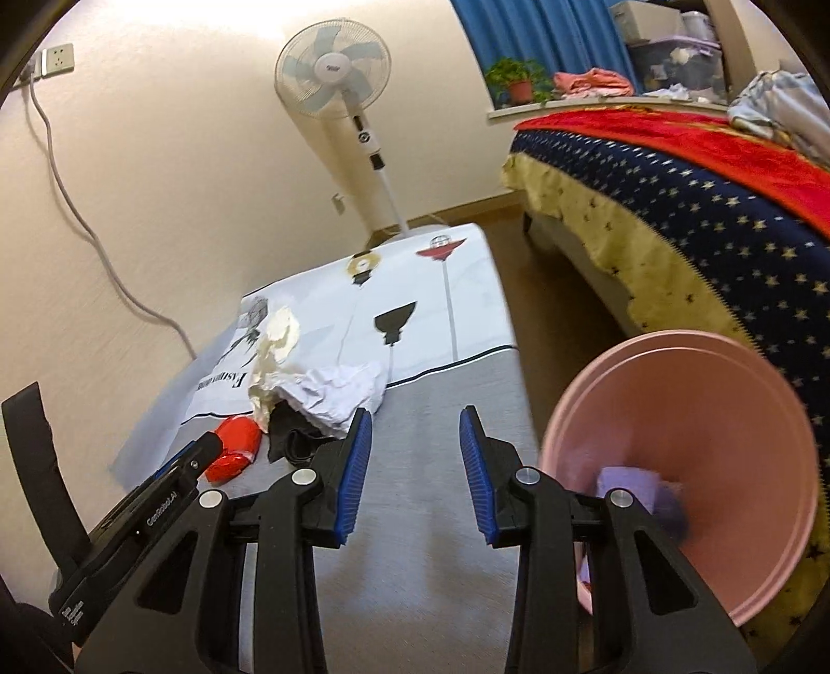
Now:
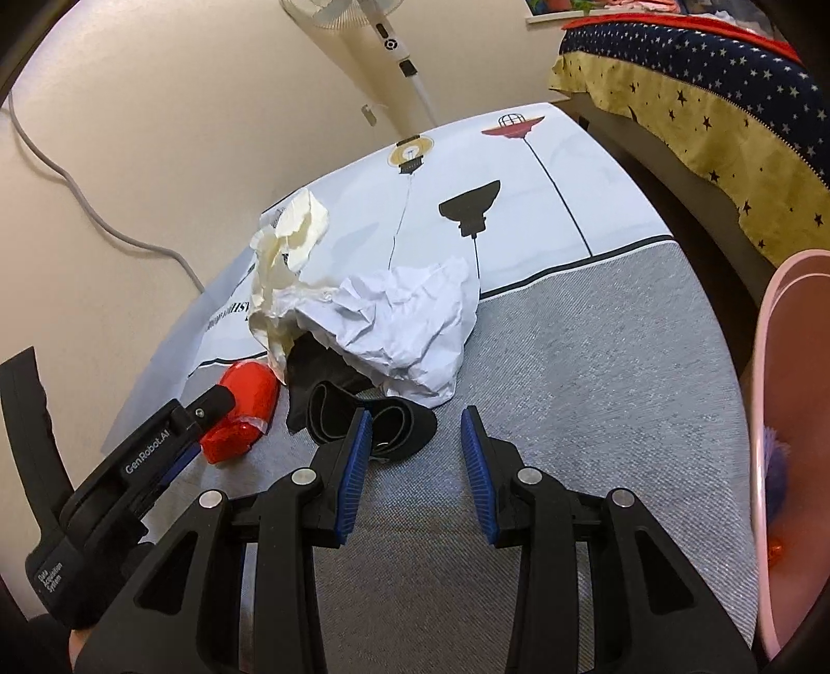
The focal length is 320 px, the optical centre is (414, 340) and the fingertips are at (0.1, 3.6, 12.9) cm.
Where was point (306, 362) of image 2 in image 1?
[280, 419]
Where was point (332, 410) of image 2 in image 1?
[300, 446]
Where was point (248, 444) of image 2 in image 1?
[239, 469]
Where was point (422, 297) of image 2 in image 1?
[352, 384]
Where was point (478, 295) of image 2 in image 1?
[385, 385]
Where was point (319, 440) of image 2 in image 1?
[294, 463]
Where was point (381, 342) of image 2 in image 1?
[327, 408]
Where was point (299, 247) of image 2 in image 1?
[282, 347]
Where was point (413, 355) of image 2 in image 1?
[344, 416]
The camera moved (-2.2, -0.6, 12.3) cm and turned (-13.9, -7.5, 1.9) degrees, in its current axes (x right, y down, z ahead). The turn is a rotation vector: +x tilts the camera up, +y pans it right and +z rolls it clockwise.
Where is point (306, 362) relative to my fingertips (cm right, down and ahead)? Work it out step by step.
Same point in image 1: (280, 419)
Lens distortion: too large to triangulate
Estimated depth: about 19.0 cm
Right of the camera: about -6.7 cm
Down from the camera: about 1.3 cm
From the fingertips = (right, down, depth) - fingertips = (-6.7, 1.3, 19.0) - (0.1, 3.6, 12.9) = (-6.8, -2.3, 6.1) cm
If I closed now, would that point be between the fingertips? no
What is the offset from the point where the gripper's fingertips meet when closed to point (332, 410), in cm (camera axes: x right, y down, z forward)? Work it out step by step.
Same point in image 1: (300, 446)
Lens distortion: too large to triangulate
Estimated depth: about 14.7 cm
Right of the camera: about -3.9 cm
Down from the camera: about 3.4 cm
From the fingertips = (right, down, depth) - fingertips = (-3.9, 3.4, 14.7) - (0.1, 3.6, 12.9) = (-4.0, -0.2, 1.8) cm
If I closed now, would that point be between the fingertips? no
